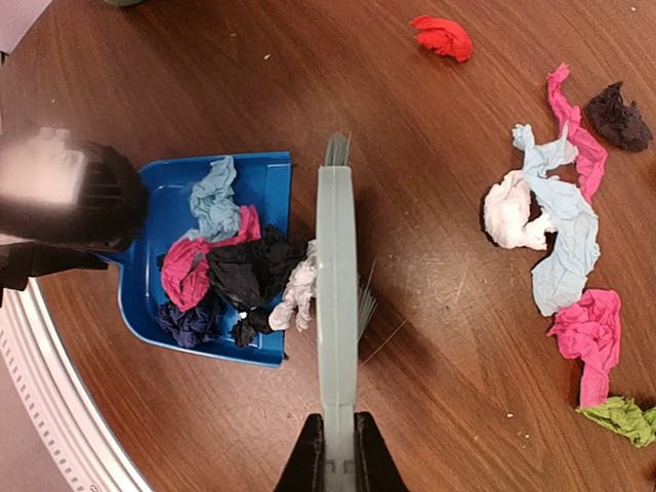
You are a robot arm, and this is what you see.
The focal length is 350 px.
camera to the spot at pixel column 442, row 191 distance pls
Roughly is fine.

Roughly 19 cm from the viewpoint.

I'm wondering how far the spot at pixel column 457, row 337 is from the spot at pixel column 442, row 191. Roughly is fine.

I'd say 8 cm.

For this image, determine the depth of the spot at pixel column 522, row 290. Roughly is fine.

Roughly 18 cm from the viewpoint.

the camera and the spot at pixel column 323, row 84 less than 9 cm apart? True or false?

false

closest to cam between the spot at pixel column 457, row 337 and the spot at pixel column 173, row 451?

I'd say the spot at pixel column 457, row 337.

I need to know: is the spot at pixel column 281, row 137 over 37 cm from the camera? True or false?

false

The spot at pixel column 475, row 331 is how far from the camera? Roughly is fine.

I'd say 18 cm.

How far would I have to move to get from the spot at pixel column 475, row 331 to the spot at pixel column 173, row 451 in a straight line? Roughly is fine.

Around 23 cm.

